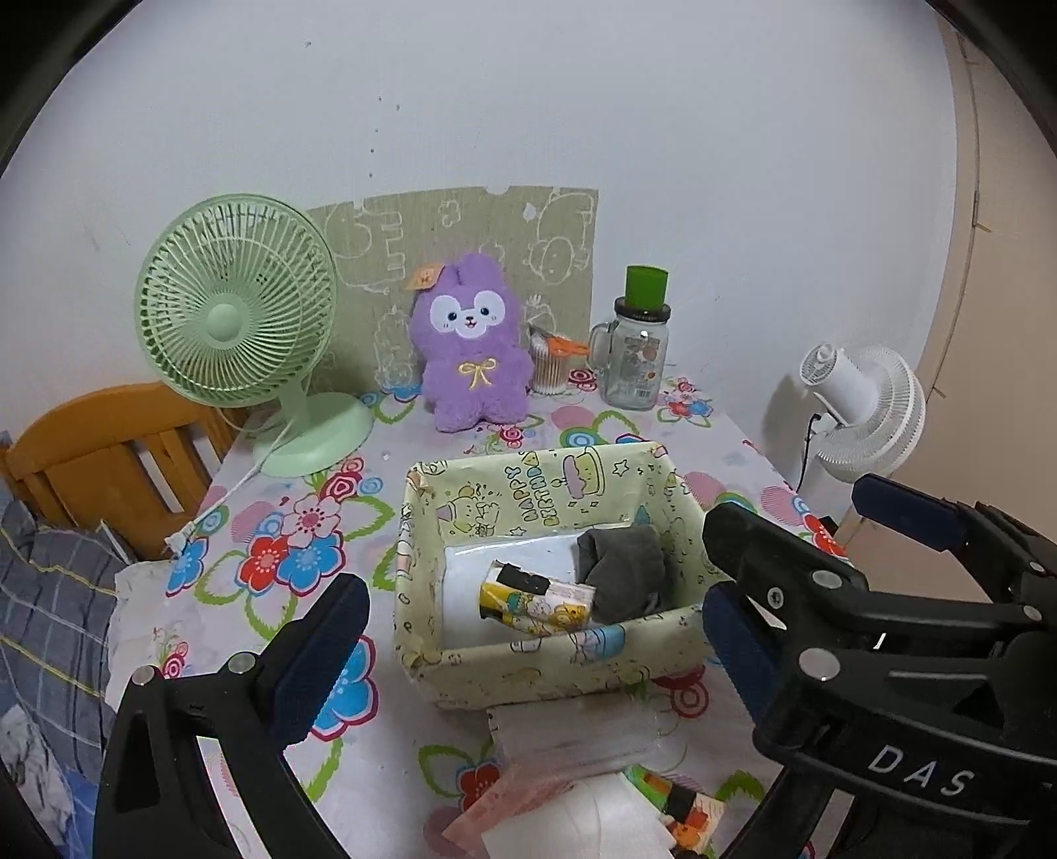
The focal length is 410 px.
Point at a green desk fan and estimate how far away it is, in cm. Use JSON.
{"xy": [236, 293], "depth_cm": 25.3}
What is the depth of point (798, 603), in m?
0.07
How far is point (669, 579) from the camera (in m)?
0.28
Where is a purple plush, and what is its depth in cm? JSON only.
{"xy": [464, 320], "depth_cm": 45.5}
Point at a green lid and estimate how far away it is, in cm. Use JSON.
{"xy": [644, 285], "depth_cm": 44.0}
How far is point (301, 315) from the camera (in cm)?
30.4
